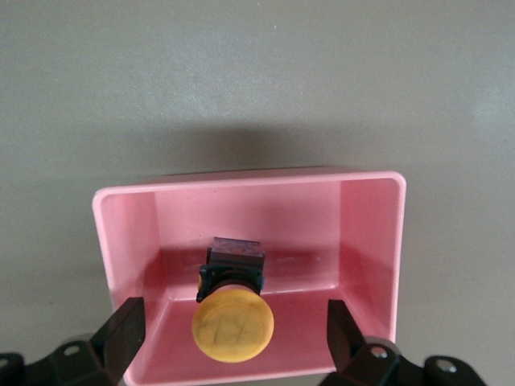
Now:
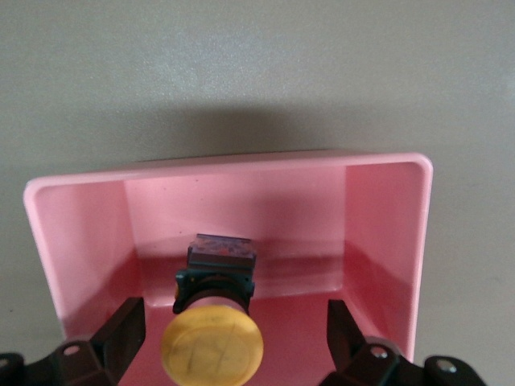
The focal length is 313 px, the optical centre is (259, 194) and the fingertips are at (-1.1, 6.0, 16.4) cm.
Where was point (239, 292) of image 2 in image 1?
[253, 282]
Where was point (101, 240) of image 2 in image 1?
[139, 240]
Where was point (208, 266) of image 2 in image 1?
[226, 263]
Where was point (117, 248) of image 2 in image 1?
[149, 247]
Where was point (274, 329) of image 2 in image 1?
[281, 320]
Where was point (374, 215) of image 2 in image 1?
[363, 221]
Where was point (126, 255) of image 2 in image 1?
[155, 254]
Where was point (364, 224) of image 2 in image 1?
[356, 230]
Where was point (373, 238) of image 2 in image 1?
[363, 241]
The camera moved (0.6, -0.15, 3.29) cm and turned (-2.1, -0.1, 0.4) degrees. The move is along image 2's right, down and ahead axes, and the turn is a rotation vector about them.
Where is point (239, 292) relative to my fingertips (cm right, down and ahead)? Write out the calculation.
Same point in image 1: (253, 282)
Lens distortion: small
With the camera's turn undone = (253, 282) rotated by (2.1, 0.1, -0.4) degrees = (254, 270)
Parallax in y = 270 - 292 = -22 px
Pixels from centre = 270 - 194 = 76 px
Depth = (focal length * move down - pixels from centre * move ahead) / parallax = (313 * (-0.15) - 76 * 3.29) / (-22) = (-46.95 - 250.04) / (-22) = -296.99 / (-22) = 13.5 cm
Right of the camera = (x - centre x) * depth / focal length = (239 - 259) * 13.5 / 313 = -0.9 cm
Down from the camera = (y - centre y) * depth / focal length = (292 - 194) * 13.5 / 313 = 4.2 cm
From the fingertips = (right, down, depth) - fingertips = (-0.9, 4.2, 13.5) - (-1.1, 6.0, 16.4) = (0.2, -1.8, -2.9) cm
Between the fingers? no
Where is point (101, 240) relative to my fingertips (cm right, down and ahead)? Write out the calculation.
Same point in image 1: (139, 240)
Lens distortion: small
With the camera's turn undone = (139, 240) rotated by (2.1, 0.1, -0.4) degrees = (140, 229)
Parallax in x = 140 - 101 = 39 px
Pixels from centre = 140 - 259 = -119 px
Depth = (focal length * move right - pixels from centre * move ahead) / parallax = (313 * 0.6 - (-119) * 3.29) / 39 = (187.8 - (-391.51)) / 39 = 579.31 / 39 = 14.9 cm
Right of the camera = (x - centre x) * depth / focal length = (101 - 259) * 14.9 / 313 = -7.5 cm
Down from the camera = (y - centre y) * depth / focal length = (240 - 194) * 14.9 / 313 = 2.2 cm
From the fingertips = (right, down, depth) - fingertips = (-7.5, 2.2, 14.9) - (-1.1, 6.0, 16.4) = (-6.4, -3.8, -1.5) cm
Between the fingers? no
